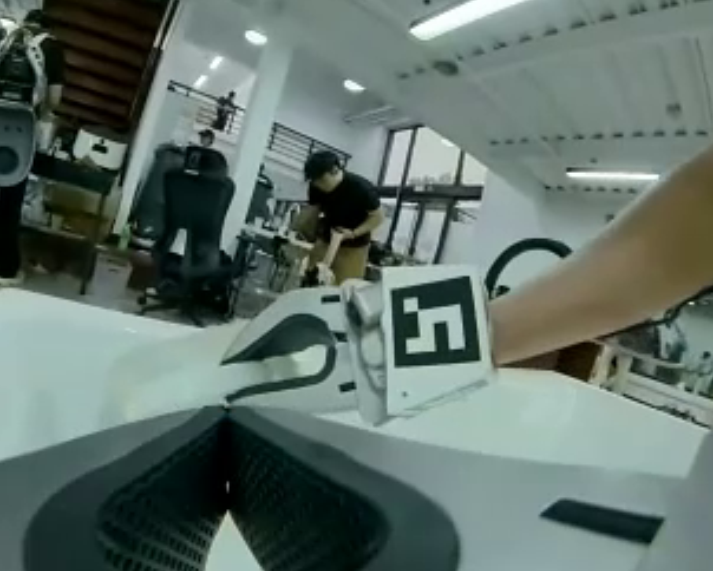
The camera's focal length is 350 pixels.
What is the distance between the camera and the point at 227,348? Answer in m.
about 0.28 m

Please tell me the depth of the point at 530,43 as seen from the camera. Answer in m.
about 2.62 m

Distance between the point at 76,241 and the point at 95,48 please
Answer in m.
about 2.34 m

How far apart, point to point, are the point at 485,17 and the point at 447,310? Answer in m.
about 3.22 m

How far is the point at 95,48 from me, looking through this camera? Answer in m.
about 2.47 m

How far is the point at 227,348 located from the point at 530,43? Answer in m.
about 3.44 m

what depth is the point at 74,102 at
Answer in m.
about 2.93 m

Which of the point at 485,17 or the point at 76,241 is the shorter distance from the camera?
the point at 76,241

